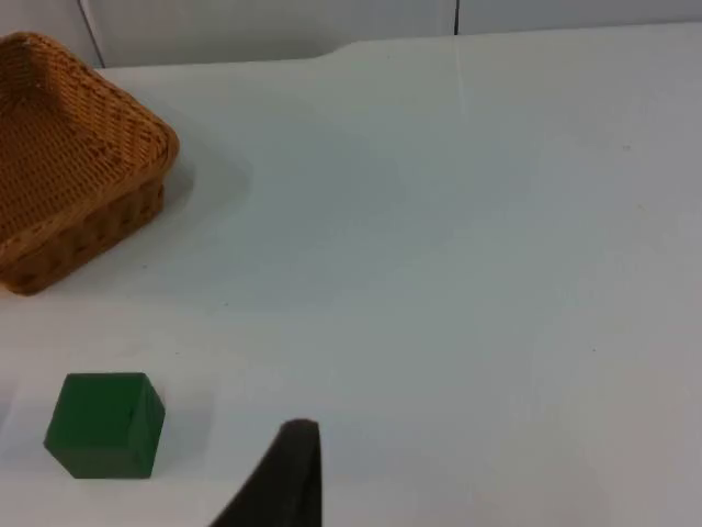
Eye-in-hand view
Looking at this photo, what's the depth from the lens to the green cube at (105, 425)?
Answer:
393 millimetres
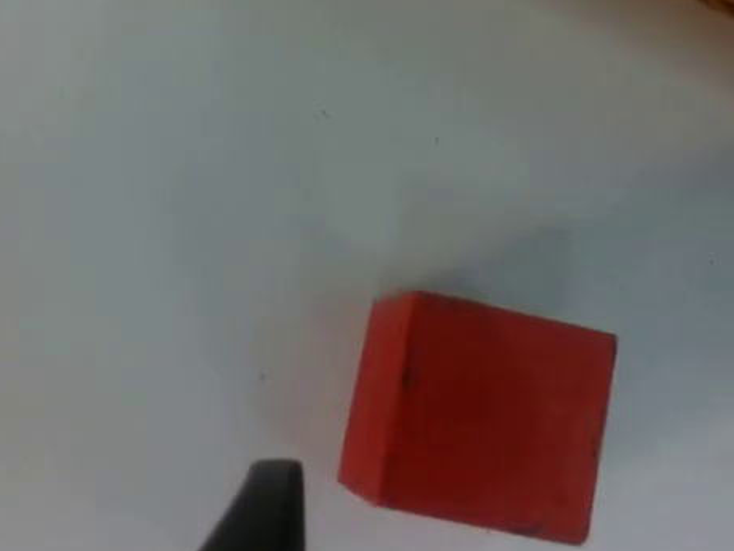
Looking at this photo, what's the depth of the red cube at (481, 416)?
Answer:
219 millimetres
